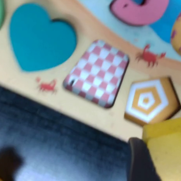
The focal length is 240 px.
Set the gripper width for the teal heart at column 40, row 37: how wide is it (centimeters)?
I'd estimate 3.0 cm.

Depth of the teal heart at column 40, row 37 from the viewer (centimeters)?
11.5 cm or so.

